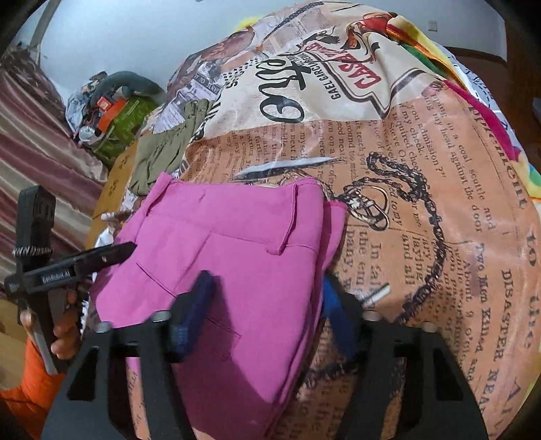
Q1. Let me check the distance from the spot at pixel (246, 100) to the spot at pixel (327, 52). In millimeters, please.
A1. approximately 176 mm

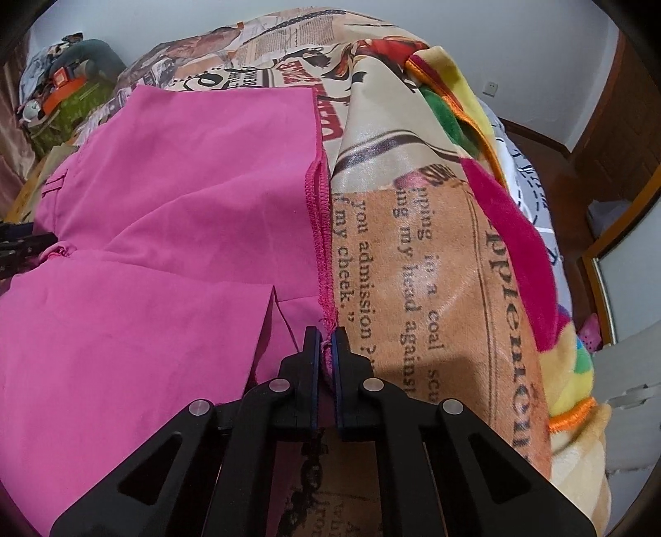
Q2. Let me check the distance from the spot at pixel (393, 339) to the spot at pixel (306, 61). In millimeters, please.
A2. approximately 371 mm

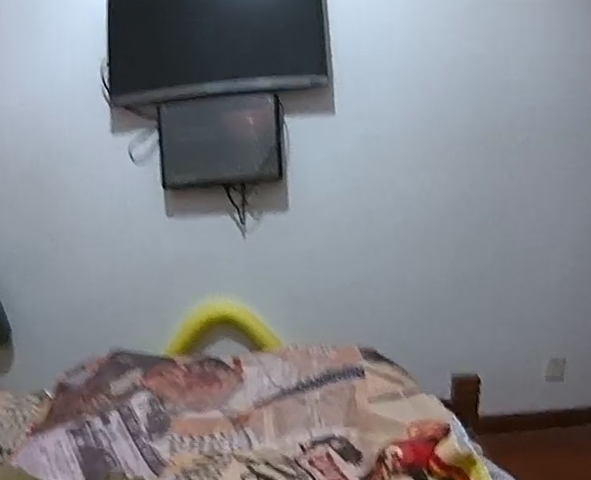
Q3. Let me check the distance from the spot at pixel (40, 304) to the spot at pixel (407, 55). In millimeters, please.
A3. approximately 1583 mm

